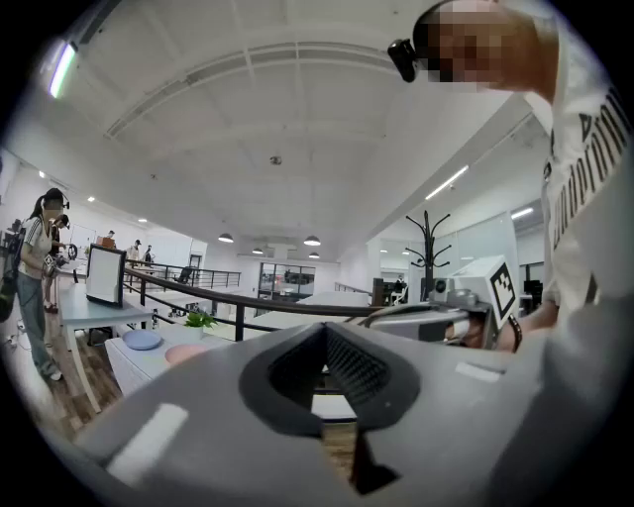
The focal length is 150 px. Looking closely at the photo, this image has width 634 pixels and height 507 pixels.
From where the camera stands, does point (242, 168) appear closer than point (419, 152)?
No

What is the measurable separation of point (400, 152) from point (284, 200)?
3.516 meters

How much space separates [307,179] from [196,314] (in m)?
3.506

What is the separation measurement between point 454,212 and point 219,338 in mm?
3997

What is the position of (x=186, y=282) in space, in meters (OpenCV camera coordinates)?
(-5.075, 1.204, 4.531)

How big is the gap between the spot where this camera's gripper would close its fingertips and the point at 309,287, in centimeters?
752.5

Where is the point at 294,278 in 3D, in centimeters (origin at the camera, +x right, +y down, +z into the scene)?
(-126.3, 140.2, 746.3)

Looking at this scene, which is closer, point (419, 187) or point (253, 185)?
point (419, 187)

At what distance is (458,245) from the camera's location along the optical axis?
2.535m

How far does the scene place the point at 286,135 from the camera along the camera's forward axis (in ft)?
7.443

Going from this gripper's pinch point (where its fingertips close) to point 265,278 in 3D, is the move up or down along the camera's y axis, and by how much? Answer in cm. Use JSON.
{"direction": "down", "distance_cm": 138.2}

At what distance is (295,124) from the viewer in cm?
204.6

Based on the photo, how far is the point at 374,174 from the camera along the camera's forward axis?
8.348 ft

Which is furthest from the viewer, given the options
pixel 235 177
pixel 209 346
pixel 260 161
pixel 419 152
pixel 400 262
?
pixel 400 262

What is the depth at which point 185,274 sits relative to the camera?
448.7cm

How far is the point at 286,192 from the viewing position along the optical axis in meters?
4.028

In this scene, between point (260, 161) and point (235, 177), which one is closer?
point (260, 161)

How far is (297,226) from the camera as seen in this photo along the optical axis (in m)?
5.874

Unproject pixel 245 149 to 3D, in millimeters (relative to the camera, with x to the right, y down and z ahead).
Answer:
(-1538, -2125, 2543)

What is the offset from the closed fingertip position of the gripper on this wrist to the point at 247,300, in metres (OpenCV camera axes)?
(-0.581, 0.338, 0.972)

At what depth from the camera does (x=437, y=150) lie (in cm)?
94.2

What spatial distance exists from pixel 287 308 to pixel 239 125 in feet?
10.052

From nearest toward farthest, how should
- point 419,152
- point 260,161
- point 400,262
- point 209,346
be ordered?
point 209,346, point 419,152, point 260,161, point 400,262

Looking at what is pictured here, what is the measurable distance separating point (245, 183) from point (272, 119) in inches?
84.98

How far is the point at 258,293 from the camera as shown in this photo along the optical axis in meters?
7.393

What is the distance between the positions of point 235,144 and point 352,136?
2.284 m

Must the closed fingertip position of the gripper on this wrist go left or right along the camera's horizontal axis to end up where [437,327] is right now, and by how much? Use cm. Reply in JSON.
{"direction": "right", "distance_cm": 10.9}
